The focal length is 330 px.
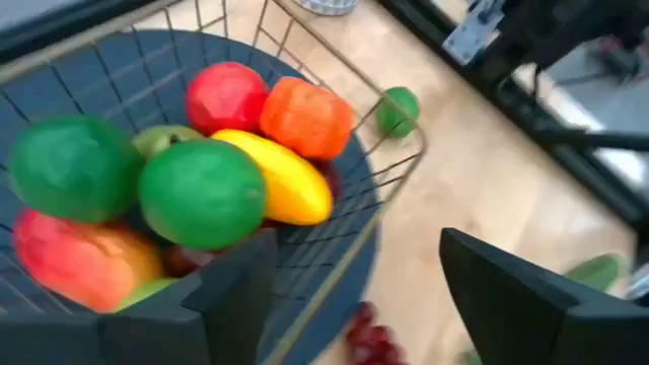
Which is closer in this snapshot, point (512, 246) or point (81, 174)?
point (81, 174)

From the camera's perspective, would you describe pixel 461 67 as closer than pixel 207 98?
No

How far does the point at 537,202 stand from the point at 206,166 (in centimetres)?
48.3

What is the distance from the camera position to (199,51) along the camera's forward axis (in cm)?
37.1

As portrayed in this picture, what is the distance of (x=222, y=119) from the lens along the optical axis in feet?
0.917

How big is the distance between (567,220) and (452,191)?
20.8 cm

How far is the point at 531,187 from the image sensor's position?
486 millimetres

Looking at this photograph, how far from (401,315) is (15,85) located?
425 millimetres

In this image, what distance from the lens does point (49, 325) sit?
0.115ft

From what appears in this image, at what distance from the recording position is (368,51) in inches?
18.64

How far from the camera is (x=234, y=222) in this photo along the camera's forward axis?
180mm

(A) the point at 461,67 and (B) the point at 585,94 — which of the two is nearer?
(A) the point at 461,67

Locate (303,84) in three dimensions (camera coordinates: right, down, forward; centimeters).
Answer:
(-1.9, -8.0, 26.0)

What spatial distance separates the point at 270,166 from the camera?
0.234m

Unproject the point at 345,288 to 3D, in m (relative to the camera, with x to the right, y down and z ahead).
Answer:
(0.018, 0.103, 0.330)

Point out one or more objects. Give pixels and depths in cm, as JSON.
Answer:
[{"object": "green lime", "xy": [204, 193], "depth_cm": 17.2}]

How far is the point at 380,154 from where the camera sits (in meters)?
0.412

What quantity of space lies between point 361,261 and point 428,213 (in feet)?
0.373
